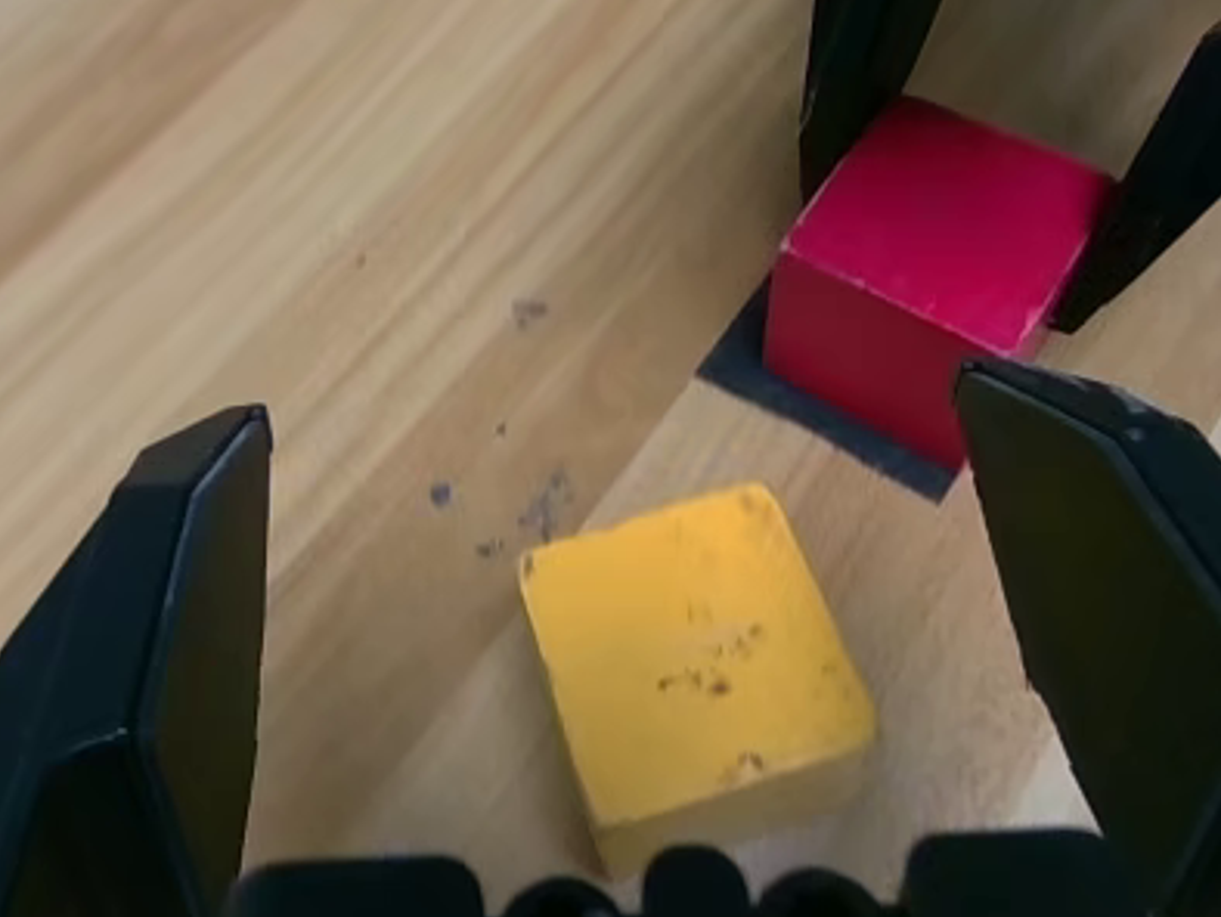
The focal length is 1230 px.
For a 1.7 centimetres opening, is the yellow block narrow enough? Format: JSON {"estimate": false}
